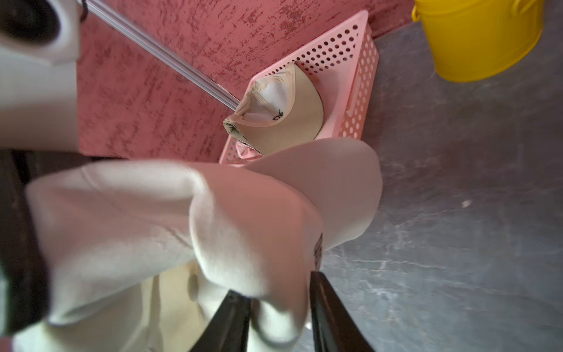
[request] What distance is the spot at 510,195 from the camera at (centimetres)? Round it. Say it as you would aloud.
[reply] Nineteen centimetres
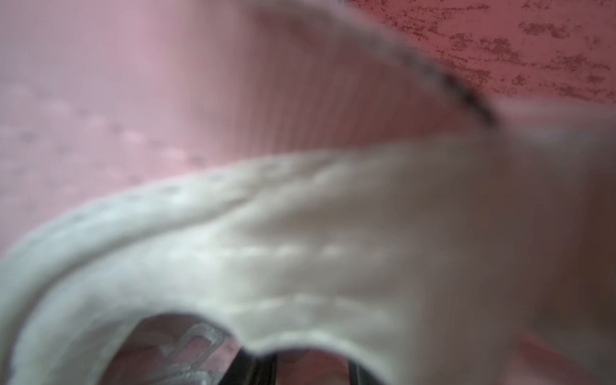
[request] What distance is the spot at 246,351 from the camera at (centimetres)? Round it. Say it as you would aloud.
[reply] Eight centimetres
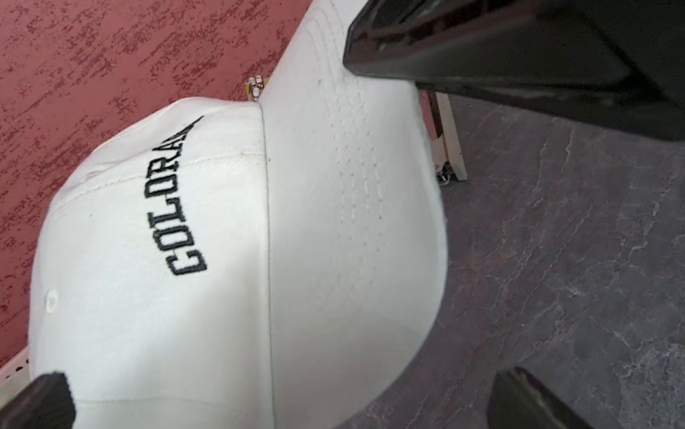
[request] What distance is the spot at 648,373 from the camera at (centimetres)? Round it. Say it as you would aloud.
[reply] Thirty-five centimetres
